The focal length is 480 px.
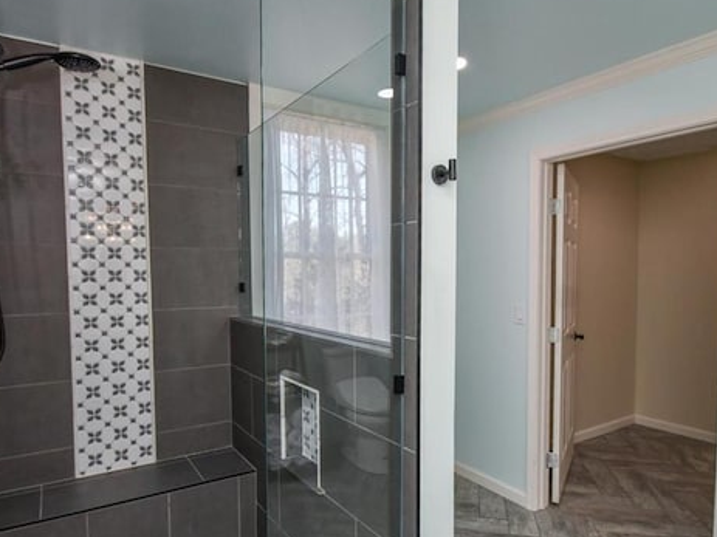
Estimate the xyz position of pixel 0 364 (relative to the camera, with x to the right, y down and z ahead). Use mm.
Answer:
(-1538, 417, 2162)

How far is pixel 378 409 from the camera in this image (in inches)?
54.5

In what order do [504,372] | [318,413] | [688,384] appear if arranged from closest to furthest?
[318,413] < [504,372] < [688,384]

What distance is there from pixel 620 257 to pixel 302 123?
3268 mm

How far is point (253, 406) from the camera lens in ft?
7.72

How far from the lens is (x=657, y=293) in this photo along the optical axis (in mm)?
3934

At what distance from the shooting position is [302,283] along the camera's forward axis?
1.73m

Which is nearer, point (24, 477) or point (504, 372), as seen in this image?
point (24, 477)

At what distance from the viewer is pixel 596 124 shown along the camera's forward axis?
7.77 ft

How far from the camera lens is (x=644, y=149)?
361cm

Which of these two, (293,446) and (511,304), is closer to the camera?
(293,446)

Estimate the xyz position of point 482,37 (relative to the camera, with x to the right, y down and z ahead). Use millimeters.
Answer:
(517, -956, 2000)

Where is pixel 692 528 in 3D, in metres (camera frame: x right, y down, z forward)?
(1.75, 1.36, 2.39)

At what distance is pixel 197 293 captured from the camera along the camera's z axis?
258 cm

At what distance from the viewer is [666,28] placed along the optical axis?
1873 millimetres

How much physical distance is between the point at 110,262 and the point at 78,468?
98 centimetres

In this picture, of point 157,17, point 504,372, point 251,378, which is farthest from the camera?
point 504,372

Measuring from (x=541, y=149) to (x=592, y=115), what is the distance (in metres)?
0.31

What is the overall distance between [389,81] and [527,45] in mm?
1076

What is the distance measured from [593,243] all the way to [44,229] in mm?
3573

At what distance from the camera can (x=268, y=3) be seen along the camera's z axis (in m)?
1.58

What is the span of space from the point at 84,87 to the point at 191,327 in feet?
4.03

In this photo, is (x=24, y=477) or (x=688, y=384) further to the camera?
(x=688, y=384)
